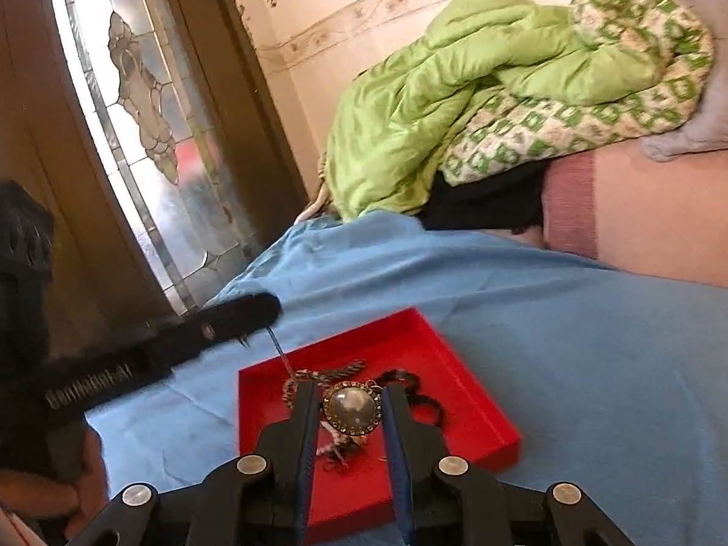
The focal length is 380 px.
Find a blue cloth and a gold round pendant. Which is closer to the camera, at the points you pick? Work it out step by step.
Blue cloth: at (651, 393), depth ≈ 26.5 cm
Gold round pendant: at (351, 404), depth ≈ 11.9 cm
Depths: 11.9 < 26.5
Closer: gold round pendant
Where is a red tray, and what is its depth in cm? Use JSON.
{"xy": [351, 499], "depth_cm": 29.2}
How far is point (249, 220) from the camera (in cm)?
116.4
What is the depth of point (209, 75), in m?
0.963
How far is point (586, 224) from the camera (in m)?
0.486
